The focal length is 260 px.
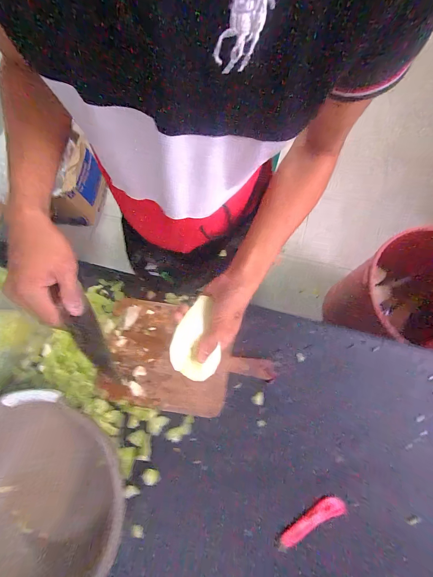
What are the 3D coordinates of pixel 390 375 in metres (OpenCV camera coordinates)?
(0.425, 0.213, 0.633)

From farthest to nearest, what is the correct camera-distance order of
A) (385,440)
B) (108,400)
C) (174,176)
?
(385,440) → (108,400) → (174,176)

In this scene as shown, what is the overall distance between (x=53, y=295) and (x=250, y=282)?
24.9 centimetres

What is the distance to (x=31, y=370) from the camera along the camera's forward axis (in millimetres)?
627

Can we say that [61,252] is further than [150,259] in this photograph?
No

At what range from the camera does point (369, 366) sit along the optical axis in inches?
24.94

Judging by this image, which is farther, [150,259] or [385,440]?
[385,440]

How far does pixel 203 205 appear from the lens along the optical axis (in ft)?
1.109

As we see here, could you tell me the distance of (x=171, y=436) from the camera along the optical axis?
1.925 ft

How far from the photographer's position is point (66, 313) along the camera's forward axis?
0.314 m

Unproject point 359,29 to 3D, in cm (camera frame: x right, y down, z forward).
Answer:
(11.6, -21.0, 21.0)

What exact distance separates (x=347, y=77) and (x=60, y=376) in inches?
27.86

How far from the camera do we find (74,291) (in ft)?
1.069

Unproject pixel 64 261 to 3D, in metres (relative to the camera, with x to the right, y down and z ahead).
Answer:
(-0.185, -0.033, 0.316)

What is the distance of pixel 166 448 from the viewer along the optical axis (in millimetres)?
588

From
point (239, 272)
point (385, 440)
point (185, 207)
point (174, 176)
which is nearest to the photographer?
point (174, 176)

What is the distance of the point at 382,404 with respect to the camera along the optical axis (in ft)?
2.084

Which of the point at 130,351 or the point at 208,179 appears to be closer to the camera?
the point at 208,179

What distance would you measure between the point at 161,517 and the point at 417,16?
0.805m

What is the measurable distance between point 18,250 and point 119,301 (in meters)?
0.350

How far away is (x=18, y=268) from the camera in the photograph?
0.293 metres

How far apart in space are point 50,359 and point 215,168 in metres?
0.566

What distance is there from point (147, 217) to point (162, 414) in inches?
16.80
